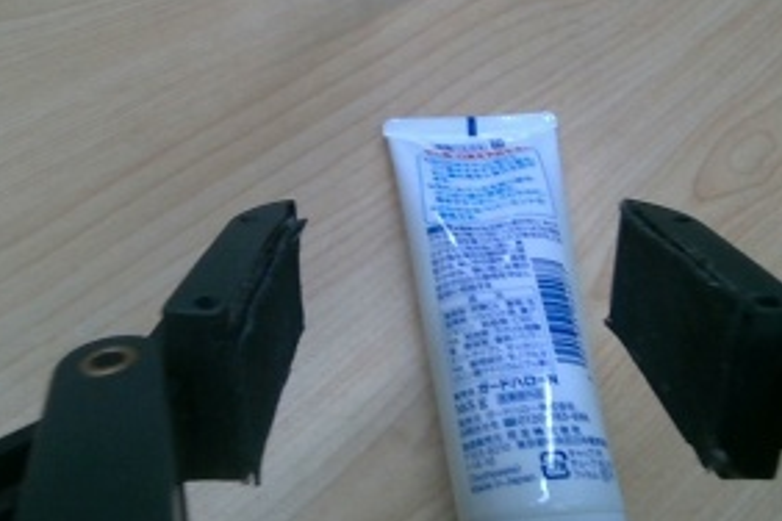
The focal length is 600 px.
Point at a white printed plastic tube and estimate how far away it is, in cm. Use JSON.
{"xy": [536, 494], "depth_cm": 13.6}
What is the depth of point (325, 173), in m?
0.212
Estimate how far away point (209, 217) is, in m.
0.202
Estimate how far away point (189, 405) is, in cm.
7.0
